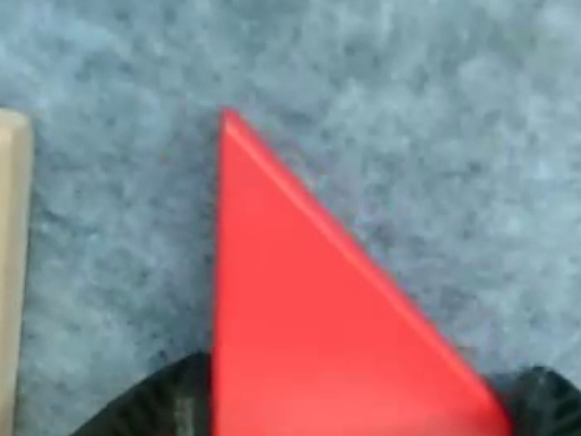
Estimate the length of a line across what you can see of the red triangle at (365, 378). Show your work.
Physical size: about 3.9 cm
Opposite edges: (213, 373), (482, 382)
Apparent size = sqrt((482 - 213)^2 + (382 - 373)^2) = 269 px
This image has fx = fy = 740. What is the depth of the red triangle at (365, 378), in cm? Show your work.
Distance from the camera = focal length * physical size / apparent size = 740 * 3.9 / 269 = 10.7 cm
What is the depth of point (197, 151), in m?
0.102
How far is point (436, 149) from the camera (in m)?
0.101
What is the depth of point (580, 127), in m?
0.099
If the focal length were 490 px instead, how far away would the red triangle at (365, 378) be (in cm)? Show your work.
Distance from the camera = focal length * physical size / apparent size = 490 * 3.9 / 269 = 7.1 cm
